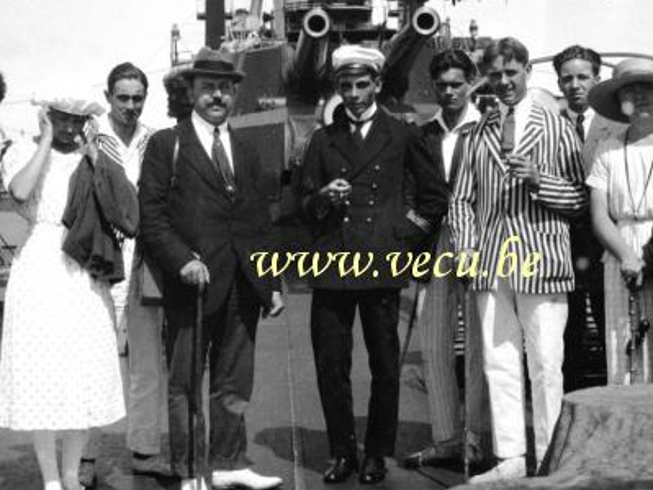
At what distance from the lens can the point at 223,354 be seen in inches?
193

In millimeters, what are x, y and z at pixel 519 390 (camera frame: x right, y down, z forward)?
(848, 639, 4812)

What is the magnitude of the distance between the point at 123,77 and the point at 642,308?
2.62m

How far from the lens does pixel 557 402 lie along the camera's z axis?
4754mm

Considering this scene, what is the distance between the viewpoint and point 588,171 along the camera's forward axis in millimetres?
4907

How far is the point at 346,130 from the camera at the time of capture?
516cm

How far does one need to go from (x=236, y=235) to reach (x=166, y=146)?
0.50 m

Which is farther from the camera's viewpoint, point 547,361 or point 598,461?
point 547,361

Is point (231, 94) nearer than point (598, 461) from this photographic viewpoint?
No

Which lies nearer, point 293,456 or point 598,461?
point 598,461

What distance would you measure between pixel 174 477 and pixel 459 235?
1.72m

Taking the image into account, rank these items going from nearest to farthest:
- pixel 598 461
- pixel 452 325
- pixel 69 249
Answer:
1. pixel 598 461
2. pixel 69 249
3. pixel 452 325

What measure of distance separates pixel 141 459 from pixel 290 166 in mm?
9666

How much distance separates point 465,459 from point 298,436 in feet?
4.53

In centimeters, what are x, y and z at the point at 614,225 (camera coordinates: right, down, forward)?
(123, -8, 465)

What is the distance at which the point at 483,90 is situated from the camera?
6266mm

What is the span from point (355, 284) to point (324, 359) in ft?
1.29

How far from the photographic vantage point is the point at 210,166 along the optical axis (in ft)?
16.0

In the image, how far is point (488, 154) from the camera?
4927 millimetres

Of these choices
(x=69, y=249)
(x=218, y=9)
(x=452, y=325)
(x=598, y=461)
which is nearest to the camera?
(x=598, y=461)

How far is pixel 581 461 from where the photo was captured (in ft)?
8.97

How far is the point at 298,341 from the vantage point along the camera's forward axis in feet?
31.0

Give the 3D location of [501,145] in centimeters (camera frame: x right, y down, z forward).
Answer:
(78, -45, 489)
